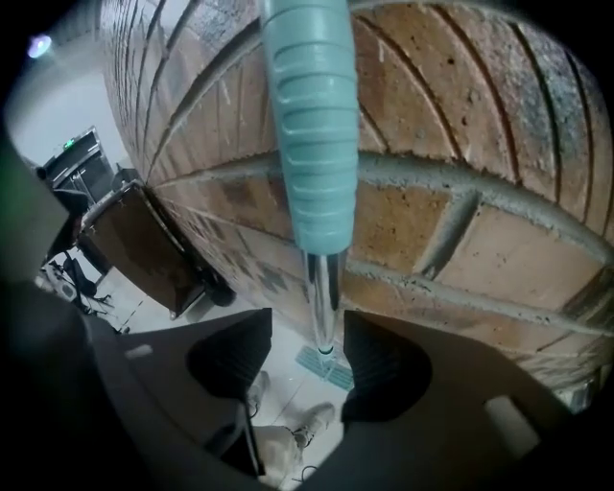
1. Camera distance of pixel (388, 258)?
7.2 cm
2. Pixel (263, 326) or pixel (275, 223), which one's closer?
pixel (263, 326)
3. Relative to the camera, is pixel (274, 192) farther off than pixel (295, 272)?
no
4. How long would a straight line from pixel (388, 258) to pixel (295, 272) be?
10.1 cm
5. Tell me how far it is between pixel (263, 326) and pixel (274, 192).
8.7 cm
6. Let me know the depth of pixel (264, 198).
9.4 cm
